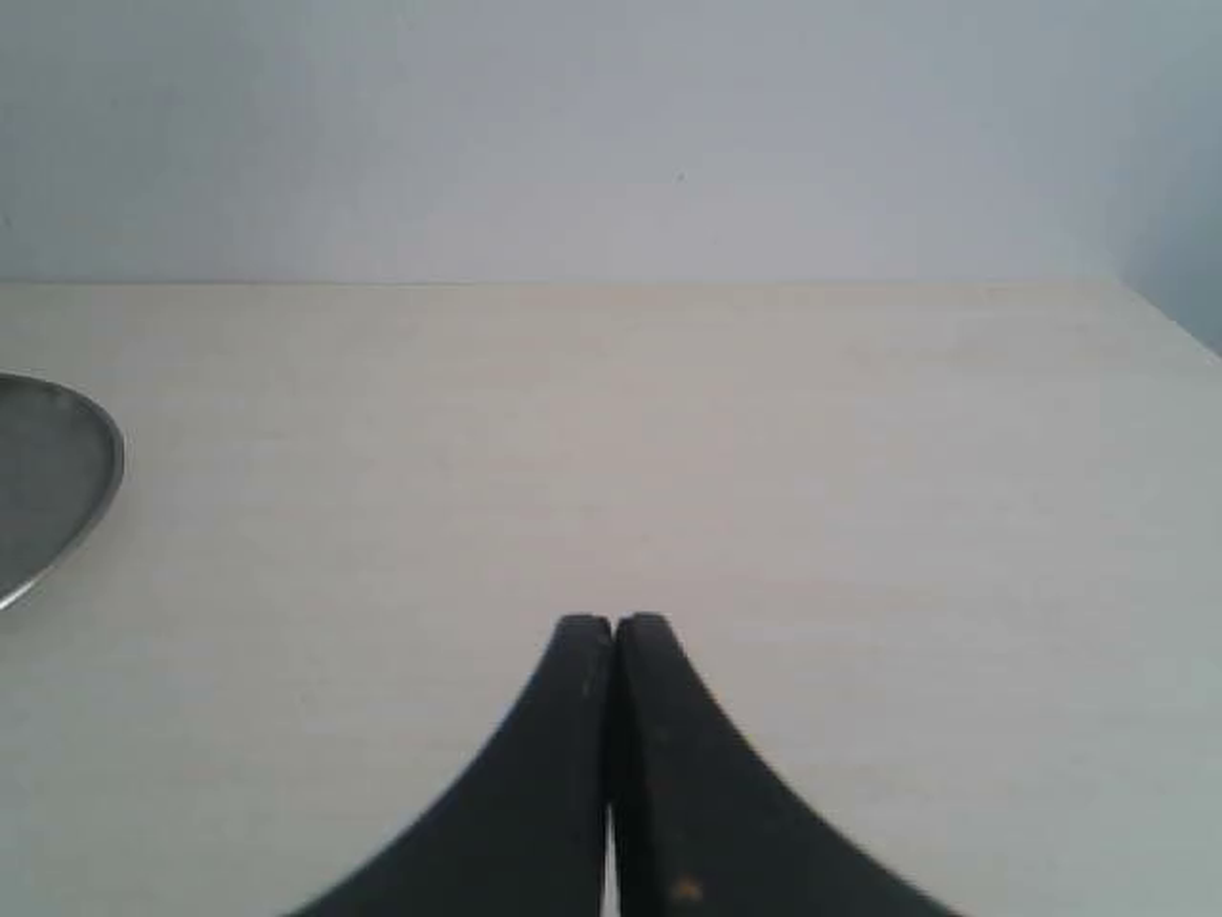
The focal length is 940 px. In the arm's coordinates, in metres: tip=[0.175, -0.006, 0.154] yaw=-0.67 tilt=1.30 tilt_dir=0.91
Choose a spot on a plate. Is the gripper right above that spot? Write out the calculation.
Plate: at (48, 488)
Spot straight below the gripper: below the picture
Offset right in the picture ≈ -0.255 m
Offset up in the picture ≈ 0.259 m
Picture right, in the arm's axes = (cos(yaw), sin(yaw)) = (cos(-0.67), sin(-0.67)) = (0.784, -0.621)
Picture up, in the arm's axes = (-sin(yaw), cos(yaw)) = (0.621, 0.784)
Move = offset right × picture right + offset up × picture up = -0.255 × (0.784, -0.621) + 0.259 × (0.621, 0.784) = (-0.039, 0.361) m
Target = tip + move = (0.175, -0.006) + (-0.039, 0.361) = (0.136, 0.355) m
Length of the move = √((-0.039)² + 0.361²) = 0.363 m
Lined up (within 0.02 m)? 0.363 ≥ 0.02, so no
